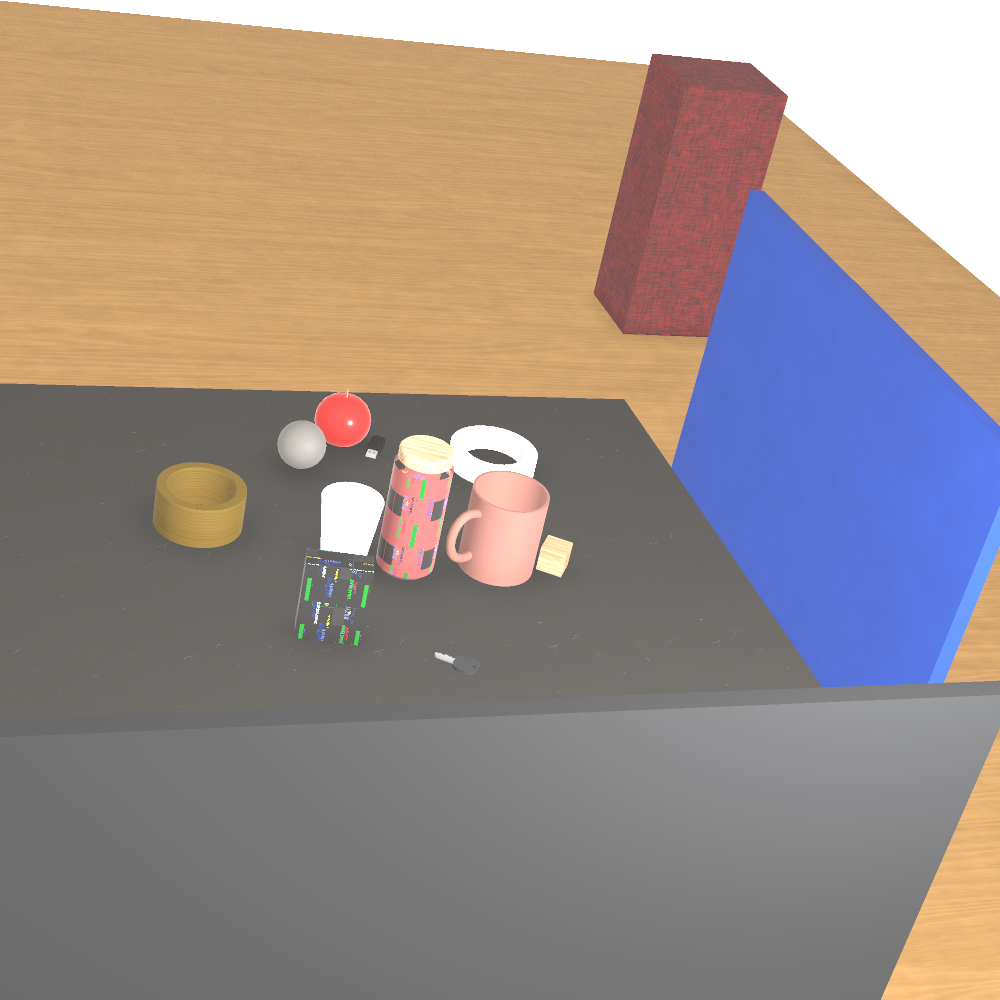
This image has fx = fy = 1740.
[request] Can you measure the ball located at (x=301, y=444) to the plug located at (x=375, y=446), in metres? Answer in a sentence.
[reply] That's roughly 0.13 metres.
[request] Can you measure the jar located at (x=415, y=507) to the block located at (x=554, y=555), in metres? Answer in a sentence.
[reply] That's roughly 0.19 metres.
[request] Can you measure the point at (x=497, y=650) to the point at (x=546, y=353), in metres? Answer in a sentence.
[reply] That's roughly 2.65 metres.
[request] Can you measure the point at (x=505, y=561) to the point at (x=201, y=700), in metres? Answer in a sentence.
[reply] That's roughly 0.40 metres.
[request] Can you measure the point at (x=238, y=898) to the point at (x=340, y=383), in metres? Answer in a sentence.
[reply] That's roughly 2.70 metres.
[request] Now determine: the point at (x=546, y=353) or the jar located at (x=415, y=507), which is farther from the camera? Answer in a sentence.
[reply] The point at (x=546, y=353), it's more distant.
